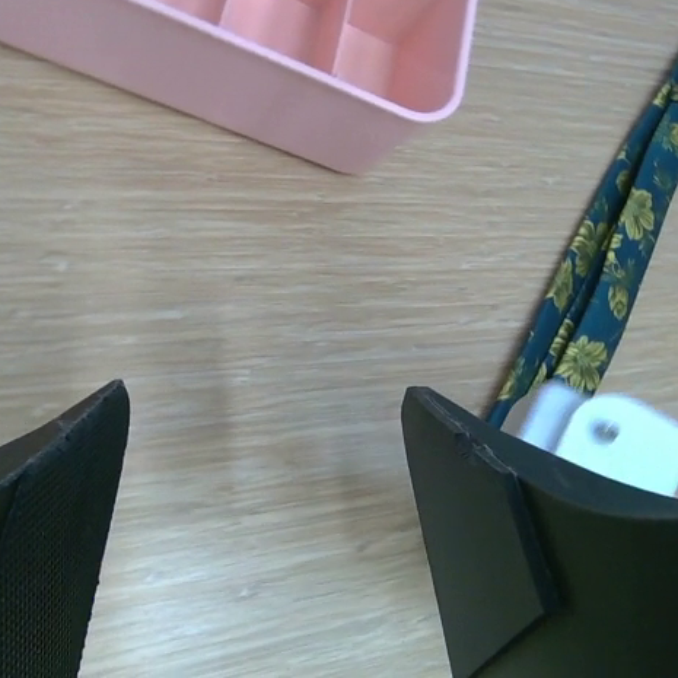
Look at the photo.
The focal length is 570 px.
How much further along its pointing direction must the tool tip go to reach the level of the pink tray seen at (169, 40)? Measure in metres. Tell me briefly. I'd say 0.192m.
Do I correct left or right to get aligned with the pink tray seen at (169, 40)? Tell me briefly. left
